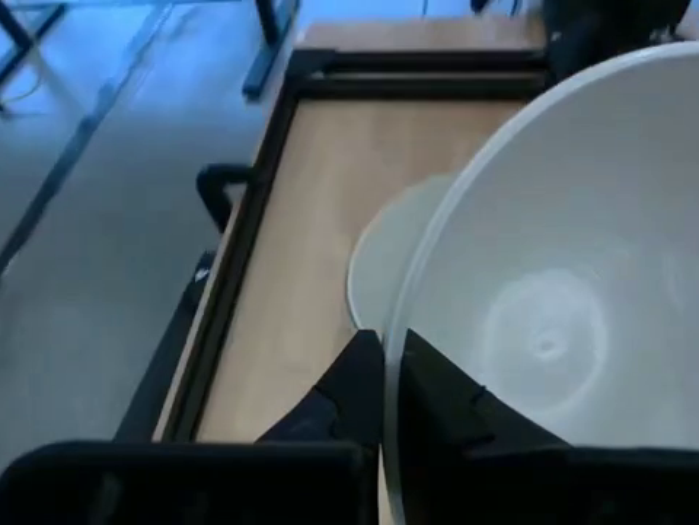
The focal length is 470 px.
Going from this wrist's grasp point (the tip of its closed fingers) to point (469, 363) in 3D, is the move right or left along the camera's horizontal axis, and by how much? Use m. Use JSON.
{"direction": "right", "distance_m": 0.027}

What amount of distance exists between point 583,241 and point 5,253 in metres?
2.12

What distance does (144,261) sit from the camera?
1.64 m

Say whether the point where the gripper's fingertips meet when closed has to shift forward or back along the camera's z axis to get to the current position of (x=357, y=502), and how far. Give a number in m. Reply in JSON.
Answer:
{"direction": "back", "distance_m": 0.074}

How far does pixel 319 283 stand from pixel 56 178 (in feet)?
6.41

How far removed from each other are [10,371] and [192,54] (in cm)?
164.3

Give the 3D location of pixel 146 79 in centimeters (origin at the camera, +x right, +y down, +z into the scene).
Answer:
(-98.3, -88.3, 224.9)

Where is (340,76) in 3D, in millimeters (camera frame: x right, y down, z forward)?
(-13, -237, 603)

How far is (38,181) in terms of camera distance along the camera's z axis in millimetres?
1940

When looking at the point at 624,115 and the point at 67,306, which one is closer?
the point at 624,115

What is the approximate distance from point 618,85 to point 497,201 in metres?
0.04

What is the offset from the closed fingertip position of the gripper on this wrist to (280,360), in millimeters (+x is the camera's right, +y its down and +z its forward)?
(-68, 65, 296)

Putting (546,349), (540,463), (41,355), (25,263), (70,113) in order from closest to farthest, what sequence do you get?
1. (540,463)
2. (546,349)
3. (41,355)
4. (25,263)
5. (70,113)

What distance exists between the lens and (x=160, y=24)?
2.51m

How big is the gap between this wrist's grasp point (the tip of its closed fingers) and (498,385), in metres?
0.05

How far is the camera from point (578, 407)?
0.14m

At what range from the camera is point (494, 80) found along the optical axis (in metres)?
0.56

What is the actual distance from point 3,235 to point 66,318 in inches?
21.73

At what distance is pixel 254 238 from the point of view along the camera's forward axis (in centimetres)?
47.9

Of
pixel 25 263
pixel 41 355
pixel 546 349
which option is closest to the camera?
pixel 546 349

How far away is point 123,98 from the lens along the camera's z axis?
219.0 centimetres

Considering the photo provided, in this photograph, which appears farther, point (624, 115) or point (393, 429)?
point (624, 115)

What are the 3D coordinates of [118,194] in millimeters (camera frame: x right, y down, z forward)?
(-917, -268, 1842)

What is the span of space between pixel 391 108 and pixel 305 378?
344 mm

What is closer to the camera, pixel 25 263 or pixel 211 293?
pixel 211 293

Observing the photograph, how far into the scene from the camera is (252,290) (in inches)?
17.65

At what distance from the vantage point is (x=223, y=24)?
95.87 inches
